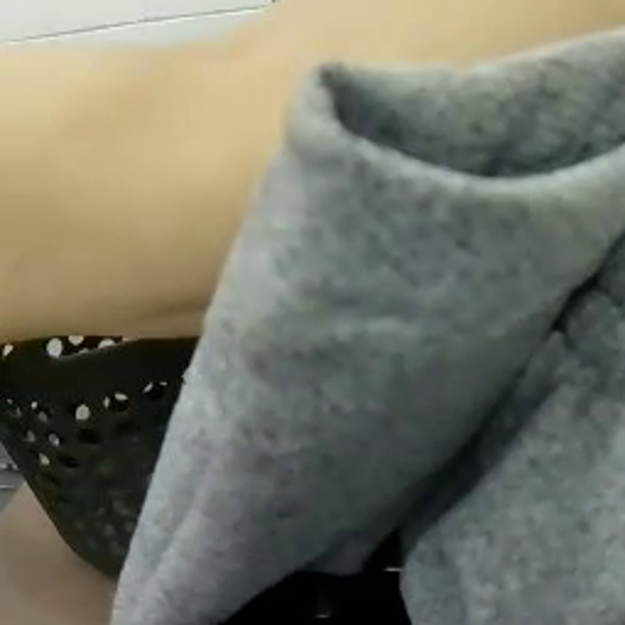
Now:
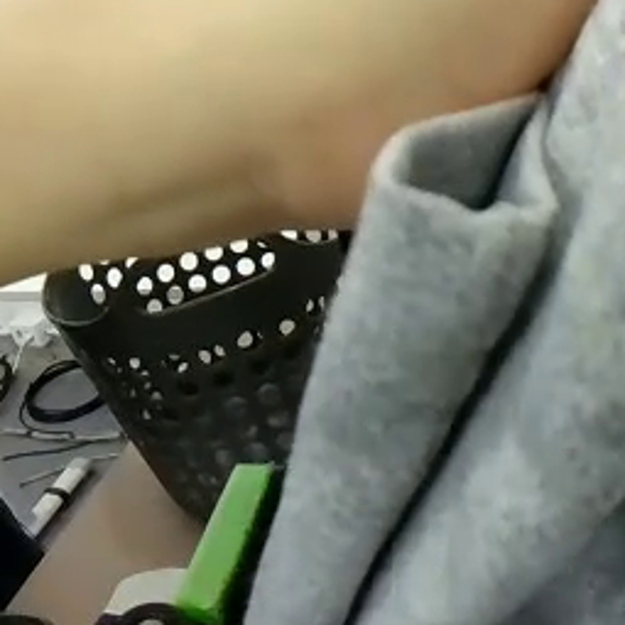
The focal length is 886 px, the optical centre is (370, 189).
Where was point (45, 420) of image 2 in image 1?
out of view
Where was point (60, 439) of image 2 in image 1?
out of view
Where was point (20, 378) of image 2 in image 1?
out of view
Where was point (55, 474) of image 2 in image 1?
out of view
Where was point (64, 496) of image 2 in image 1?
out of view
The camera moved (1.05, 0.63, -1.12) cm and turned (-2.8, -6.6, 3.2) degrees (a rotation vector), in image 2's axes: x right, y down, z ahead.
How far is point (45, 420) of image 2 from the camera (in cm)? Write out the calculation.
Same point in image 1: out of view, so can't triangulate
Estimated depth ≈ 238.4 cm
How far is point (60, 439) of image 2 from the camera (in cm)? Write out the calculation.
Same point in image 1: out of view, so can't triangulate
Estimated depth ≈ 227.8 cm
